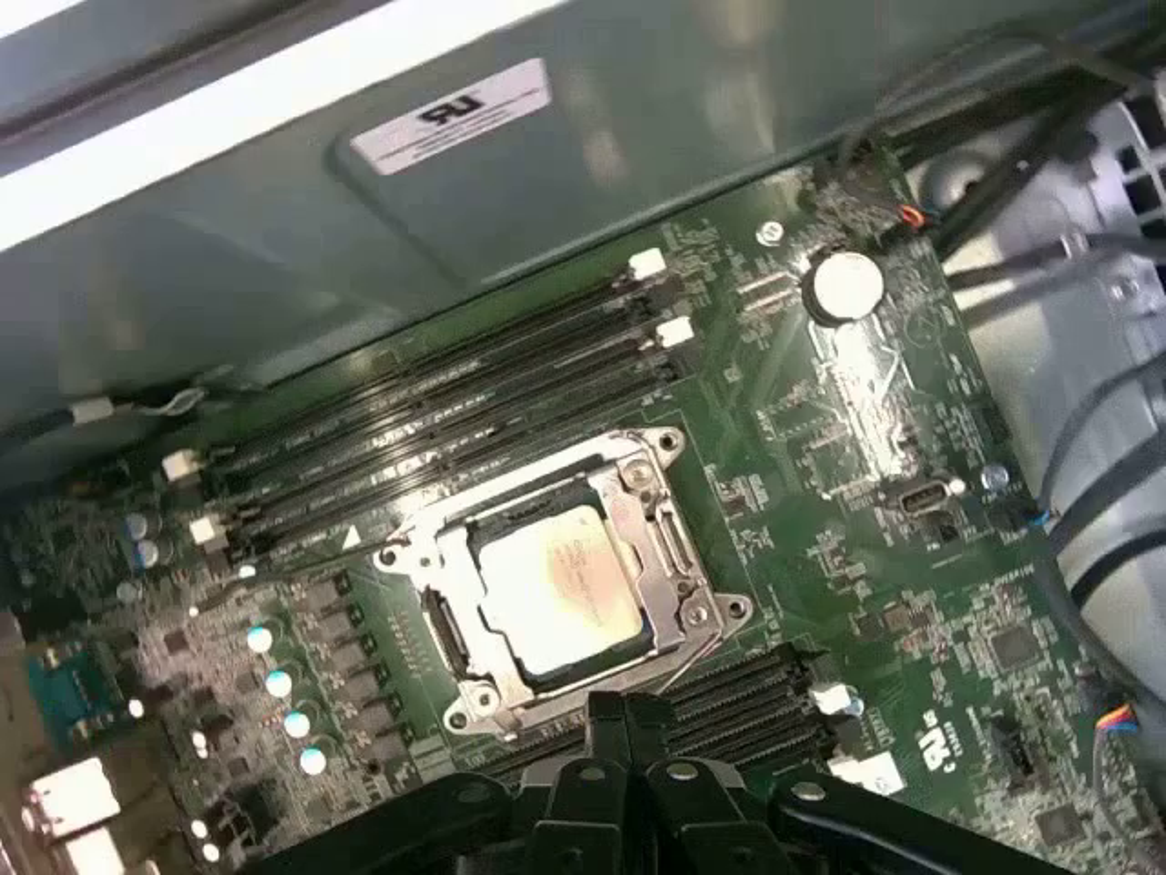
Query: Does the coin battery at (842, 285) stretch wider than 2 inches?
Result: Nope.
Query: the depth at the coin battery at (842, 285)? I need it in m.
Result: Approximately 0.215 metres.
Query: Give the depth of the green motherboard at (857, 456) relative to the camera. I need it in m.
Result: 0.223 metres, roughly.
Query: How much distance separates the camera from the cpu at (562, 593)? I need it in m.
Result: Roughly 0.219 metres.
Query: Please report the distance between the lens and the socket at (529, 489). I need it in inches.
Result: Its depth is about 8.8 inches.
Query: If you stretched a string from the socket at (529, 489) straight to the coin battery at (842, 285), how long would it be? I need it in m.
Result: It comes to 0.113 metres.
